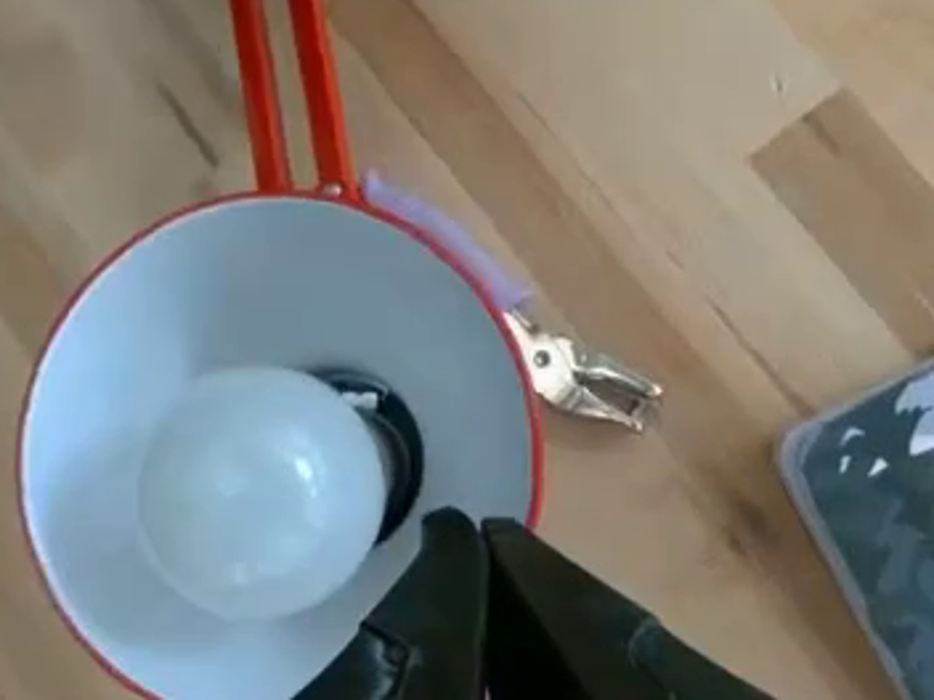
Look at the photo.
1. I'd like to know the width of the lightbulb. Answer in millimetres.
54 mm.
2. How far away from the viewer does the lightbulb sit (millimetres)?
185 mm.
